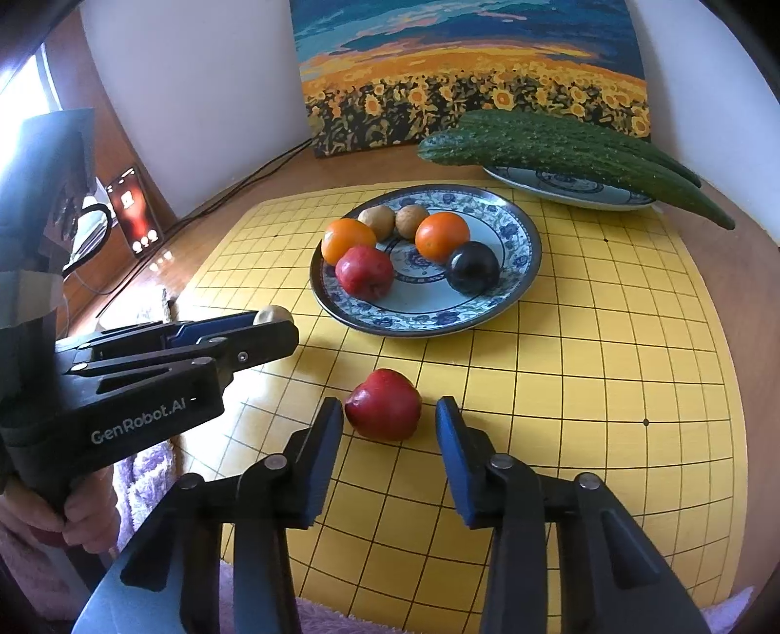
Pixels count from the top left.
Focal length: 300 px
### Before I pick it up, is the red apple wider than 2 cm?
Yes.

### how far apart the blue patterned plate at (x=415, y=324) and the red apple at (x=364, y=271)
3.9 cm.

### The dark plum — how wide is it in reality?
3.0 cm.

